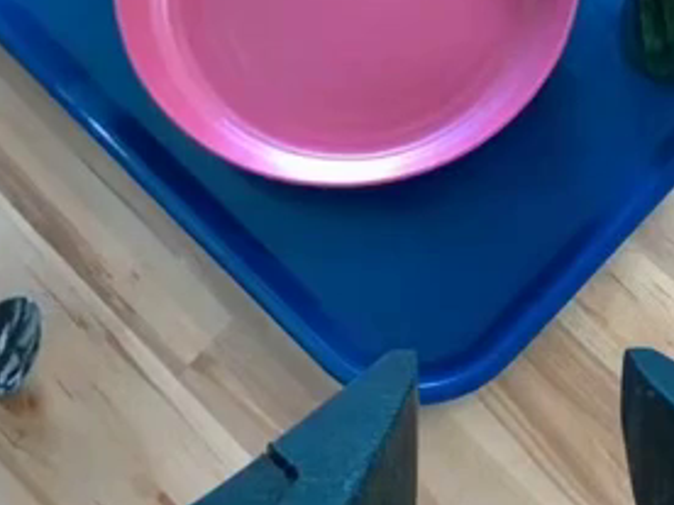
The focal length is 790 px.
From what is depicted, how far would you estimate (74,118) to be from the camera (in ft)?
1.575

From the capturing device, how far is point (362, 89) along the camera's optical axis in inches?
17.41

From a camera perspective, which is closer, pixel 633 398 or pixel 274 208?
pixel 633 398

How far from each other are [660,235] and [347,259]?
0.564 feet

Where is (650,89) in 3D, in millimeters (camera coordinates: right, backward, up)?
(177, -427, 93)

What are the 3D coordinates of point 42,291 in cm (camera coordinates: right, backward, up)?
(-15.9, -46.4, -2.1)

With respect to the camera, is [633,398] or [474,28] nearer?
[633,398]

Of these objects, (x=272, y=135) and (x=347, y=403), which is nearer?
(x=347, y=403)

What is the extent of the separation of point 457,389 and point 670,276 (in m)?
0.133

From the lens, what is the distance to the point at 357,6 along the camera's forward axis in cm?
45.3

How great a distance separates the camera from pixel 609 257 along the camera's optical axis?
0.396 m

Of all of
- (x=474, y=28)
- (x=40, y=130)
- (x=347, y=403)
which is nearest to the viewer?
(x=347, y=403)

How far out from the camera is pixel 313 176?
0.414 metres

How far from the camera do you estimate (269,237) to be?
0.447m

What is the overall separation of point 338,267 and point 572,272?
126 millimetres

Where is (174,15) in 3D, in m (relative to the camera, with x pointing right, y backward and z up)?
(-0.088, -0.457, 0.132)

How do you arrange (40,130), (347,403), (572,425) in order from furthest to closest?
(40,130)
(572,425)
(347,403)

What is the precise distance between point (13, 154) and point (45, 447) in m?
0.165

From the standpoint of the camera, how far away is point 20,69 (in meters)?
0.491

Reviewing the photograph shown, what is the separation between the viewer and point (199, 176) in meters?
0.459

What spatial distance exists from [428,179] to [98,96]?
0.193 m

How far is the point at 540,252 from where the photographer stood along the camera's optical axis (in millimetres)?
422

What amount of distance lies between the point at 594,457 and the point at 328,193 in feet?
0.662
